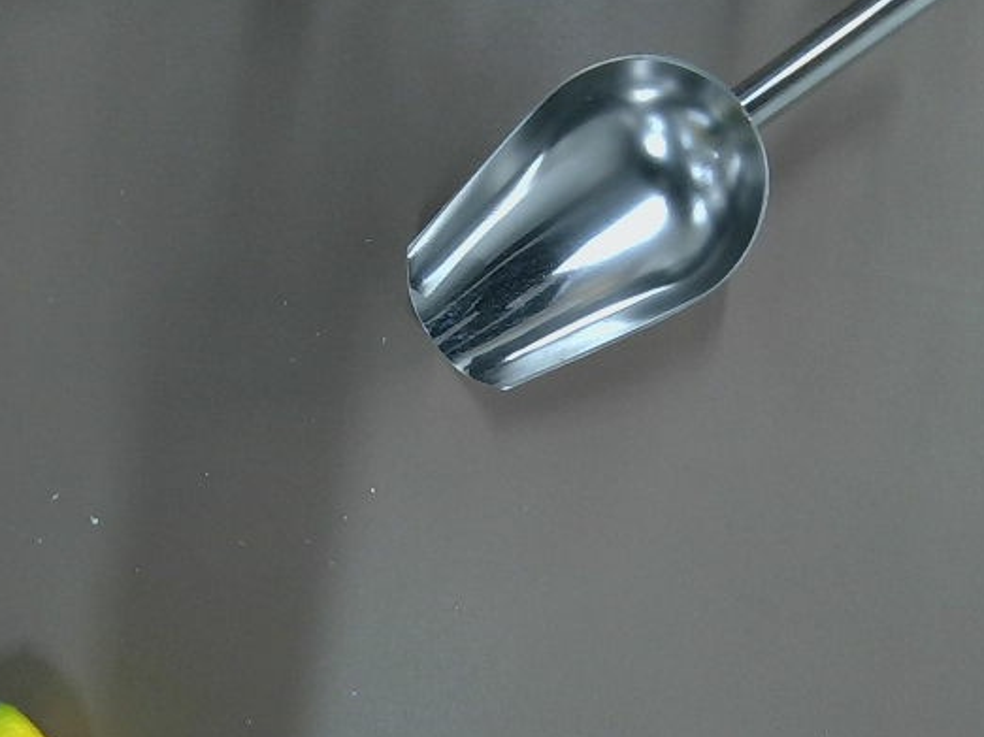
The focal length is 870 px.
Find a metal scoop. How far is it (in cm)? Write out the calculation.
Pixel: (619, 204)
Edge pixels: (609, 61), (763, 214)
Span in pixels = √((763 − 609)² + (214 − 61)²) = 217 px
True span ≈ 8.2 cm
Distance from the camera = focal length × true span ÷ span in pixels = 870 × 8.2 ÷ 217 = 32.9 cm
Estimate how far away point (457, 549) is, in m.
0.371
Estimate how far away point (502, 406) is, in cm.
37.1
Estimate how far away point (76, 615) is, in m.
0.369
